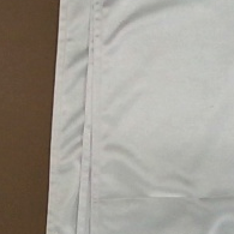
Estimate the camera's range to the surface at 168,28. Roughly is fine.
About 630 mm
Camera distance of the surface at 131,166? Roughly is fine.
About 631 mm
Depth to the surface at 179,211, please. Roughly is fine.
About 643 mm
Distance from camera to the surface at 175,184: does it exceed 1300 mm? Return a boolean.
False
How far from the surface at 175,184 is the surface at 96,79? Roughly is fine.
About 174 mm
Depth estimate for the surface at 71,193, please. Roughly is fine.
About 620 mm
